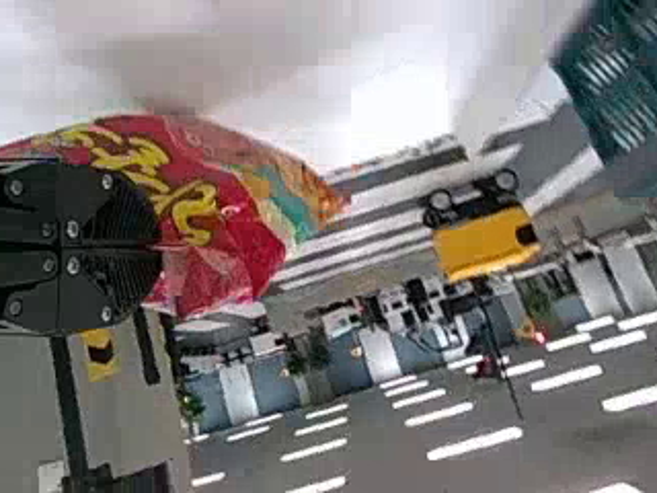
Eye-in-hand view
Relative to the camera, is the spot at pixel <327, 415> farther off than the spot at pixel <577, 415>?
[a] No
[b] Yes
b

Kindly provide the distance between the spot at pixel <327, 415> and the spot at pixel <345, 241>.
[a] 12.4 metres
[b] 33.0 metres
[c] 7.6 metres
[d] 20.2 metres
c

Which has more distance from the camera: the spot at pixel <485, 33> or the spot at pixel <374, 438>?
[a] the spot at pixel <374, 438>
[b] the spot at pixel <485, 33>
a

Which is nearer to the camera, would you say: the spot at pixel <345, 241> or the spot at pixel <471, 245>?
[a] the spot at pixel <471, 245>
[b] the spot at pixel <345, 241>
a

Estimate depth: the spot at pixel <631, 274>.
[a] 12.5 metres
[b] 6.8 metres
a

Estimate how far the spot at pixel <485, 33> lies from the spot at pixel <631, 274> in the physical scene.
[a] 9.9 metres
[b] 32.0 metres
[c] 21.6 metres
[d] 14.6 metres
d

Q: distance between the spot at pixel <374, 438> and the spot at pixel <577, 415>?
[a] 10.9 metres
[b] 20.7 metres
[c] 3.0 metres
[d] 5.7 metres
c

